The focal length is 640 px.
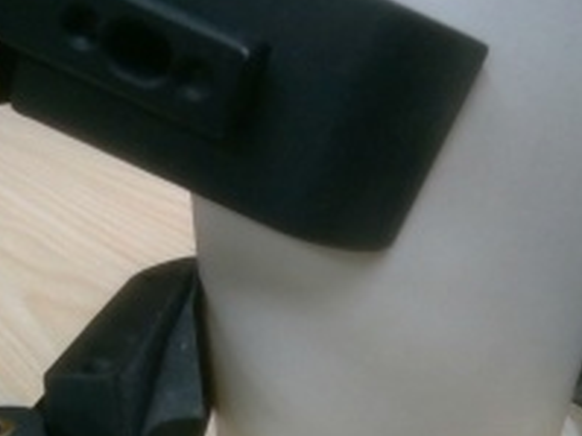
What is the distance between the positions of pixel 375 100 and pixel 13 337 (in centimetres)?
23.7

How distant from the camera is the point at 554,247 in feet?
0.208

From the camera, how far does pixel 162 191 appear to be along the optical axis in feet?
1.267

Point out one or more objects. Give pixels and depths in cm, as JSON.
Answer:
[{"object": "cup", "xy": [396, 346], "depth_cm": 6.6}]

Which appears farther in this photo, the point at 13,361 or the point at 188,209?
the point at 188,209

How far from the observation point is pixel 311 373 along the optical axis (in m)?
0.069

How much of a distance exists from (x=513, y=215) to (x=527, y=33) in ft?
0.055

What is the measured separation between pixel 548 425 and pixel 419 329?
27 millimetres

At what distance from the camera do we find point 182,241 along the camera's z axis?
332mm

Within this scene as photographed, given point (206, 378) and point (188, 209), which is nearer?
point (206, 378)

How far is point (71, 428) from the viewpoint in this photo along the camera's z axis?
0.064 meters

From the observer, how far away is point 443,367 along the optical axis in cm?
6.6

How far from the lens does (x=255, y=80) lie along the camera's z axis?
0.178 feet

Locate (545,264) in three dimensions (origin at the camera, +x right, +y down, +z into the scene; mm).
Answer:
(26, 5, 64)

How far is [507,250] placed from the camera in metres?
0.061

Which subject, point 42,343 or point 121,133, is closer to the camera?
point 121,133

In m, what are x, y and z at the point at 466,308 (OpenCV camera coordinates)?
(0.018, 0.009, 0.063)
